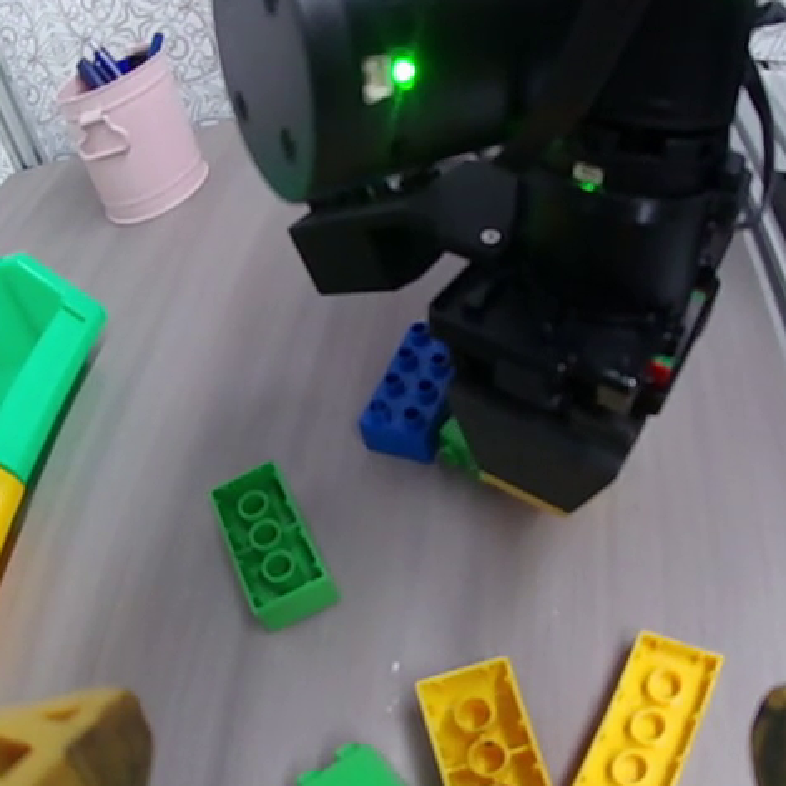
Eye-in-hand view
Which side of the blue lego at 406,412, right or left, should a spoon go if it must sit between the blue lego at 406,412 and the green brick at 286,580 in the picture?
left
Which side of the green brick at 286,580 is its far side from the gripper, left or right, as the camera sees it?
left
